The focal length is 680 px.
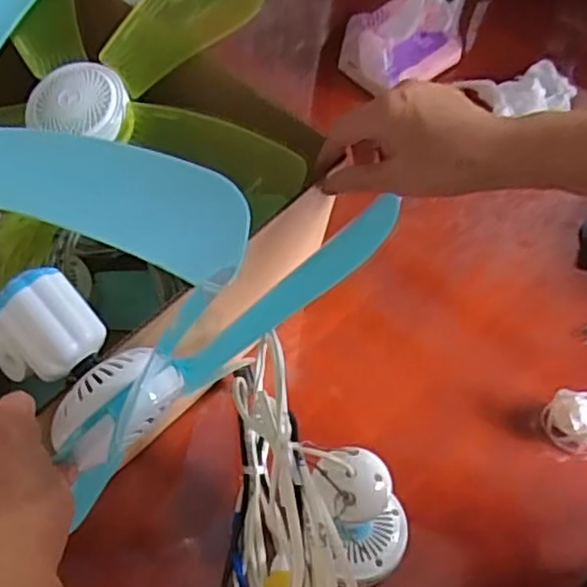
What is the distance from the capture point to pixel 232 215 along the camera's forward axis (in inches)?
18.77

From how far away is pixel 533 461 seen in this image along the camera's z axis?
24.05 inches

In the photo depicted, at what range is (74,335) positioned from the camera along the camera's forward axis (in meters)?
0.375

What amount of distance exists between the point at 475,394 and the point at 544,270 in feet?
0.546

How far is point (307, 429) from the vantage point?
0.606 meters

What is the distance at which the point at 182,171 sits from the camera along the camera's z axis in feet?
1.559

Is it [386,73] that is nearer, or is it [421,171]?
[421,171]

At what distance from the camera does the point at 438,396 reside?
0.638m

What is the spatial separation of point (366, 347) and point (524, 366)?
0.473 feet

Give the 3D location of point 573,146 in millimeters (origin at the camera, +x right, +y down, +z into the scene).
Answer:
(155, -79, 425)

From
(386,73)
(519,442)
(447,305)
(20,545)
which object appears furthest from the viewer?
(386,73)

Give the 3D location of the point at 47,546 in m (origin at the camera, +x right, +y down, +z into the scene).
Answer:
(-0.096, 0.099, 0.244)

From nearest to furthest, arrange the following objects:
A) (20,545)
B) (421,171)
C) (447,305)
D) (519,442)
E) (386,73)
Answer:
(20,545) < (421,171) < (519,442) < (447,305) < (386,73)

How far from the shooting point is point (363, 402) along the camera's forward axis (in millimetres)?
623

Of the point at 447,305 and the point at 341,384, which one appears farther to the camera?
the point at 447,305

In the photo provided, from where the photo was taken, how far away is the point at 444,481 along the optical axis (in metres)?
0.601

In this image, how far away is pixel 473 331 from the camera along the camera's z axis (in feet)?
2.275

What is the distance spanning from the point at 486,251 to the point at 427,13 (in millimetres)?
314

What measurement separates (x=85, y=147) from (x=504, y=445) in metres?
0.430

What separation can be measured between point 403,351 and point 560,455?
16.2 centimetres

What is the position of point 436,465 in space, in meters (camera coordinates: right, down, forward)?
(0.122, 0.154, 0.606)

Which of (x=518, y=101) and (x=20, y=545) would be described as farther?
(x=518, y=101)
